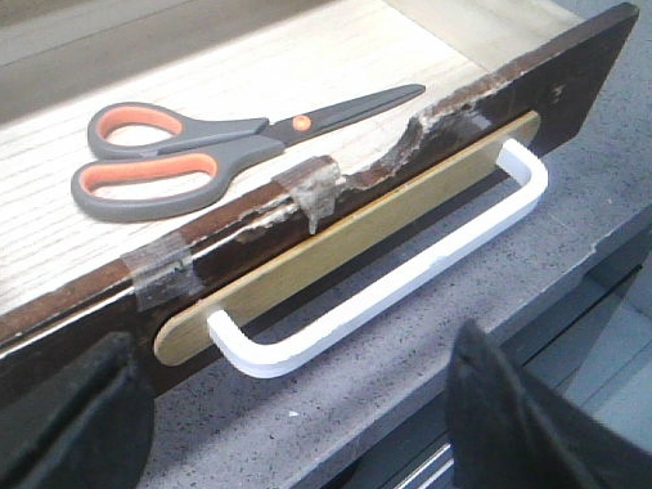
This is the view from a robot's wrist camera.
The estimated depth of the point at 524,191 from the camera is 0.271 meters.
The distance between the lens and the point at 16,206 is 0.290 meters.
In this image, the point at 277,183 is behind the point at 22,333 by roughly 0.040 meters.
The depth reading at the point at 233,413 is 0.356 meters.
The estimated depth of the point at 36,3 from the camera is 0.351 meters.
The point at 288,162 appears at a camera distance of 0.318 meters.
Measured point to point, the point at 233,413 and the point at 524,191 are 0.199 meters apart.
